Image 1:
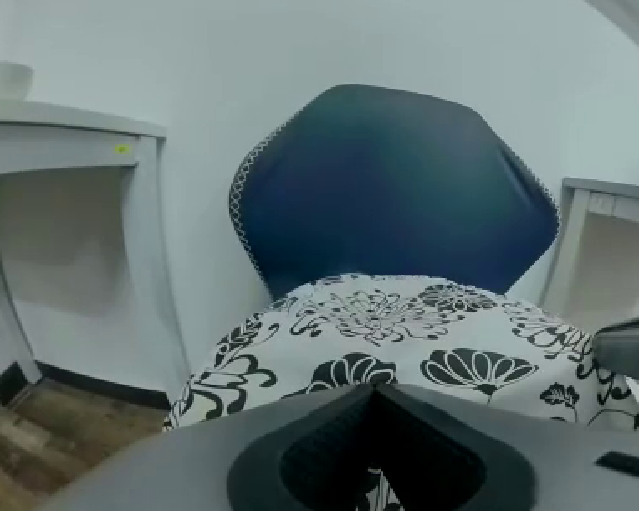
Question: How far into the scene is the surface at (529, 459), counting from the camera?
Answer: 3.8 centimetres.

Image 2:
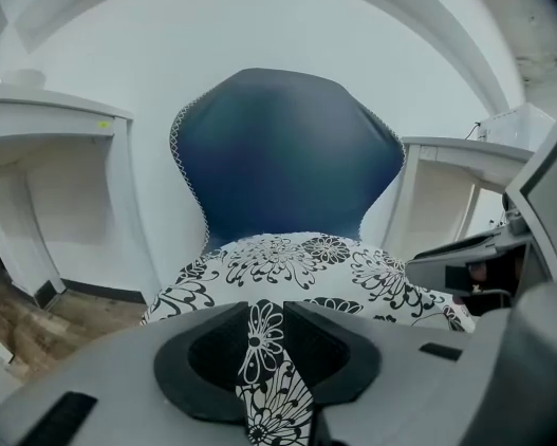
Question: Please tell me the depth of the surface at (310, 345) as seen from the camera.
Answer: 7.3 centimetres.

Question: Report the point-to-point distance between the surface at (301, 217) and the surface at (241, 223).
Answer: 11.4 centimetres.

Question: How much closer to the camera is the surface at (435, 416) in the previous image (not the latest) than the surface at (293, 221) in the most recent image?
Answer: 23.5 centimetres.

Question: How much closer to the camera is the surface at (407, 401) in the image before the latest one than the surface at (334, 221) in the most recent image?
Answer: 24.3 centimetres.

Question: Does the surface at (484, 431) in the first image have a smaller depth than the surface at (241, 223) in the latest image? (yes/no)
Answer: Yes.

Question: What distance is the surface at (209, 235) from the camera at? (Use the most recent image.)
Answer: 30.0 centimetres.

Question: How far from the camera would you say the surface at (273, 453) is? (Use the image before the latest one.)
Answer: 5.8 centimetres.

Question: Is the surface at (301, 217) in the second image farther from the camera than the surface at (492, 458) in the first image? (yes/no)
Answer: Yes.

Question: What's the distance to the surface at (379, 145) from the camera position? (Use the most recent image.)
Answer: 27.7 centimetres.

